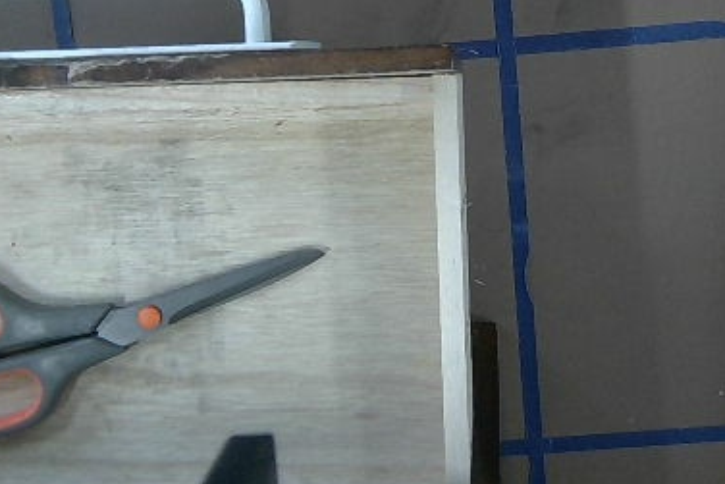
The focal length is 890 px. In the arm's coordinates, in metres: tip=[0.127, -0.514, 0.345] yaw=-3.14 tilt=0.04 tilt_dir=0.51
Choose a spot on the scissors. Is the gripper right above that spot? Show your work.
Scissors: pixel (29, 349)
Spot straight below the gripper: (518, 153)
Error right in the picture ≈ -0.216 m
Error up in the picture ≈ -0.065 m
Picture right, in the arm's axes = (cos(yaw), sin(yaw)) = (cos(-3.14), sin(-3.14)) = (-1.000, -0.002)
Picture up, in the arm's axes = (-sin(yaw), cos(yaw)) = (0.002, -1.000)
Move = error right × picture right + error up × picture up = -0.216 × (-1.000, -0.002) + (-0.065) × (0.002, -1.000) = (0.216, 0.065) m
Goal = tip + move = (0.127, -0.514) + (0.216, 0.065) = (0.343, -0.449) m
Length of the move = √(0.216² + 0.065²) = 0.226 m
Lined up (within 0.02 m)? 0.226 ≥ 0.02, so no
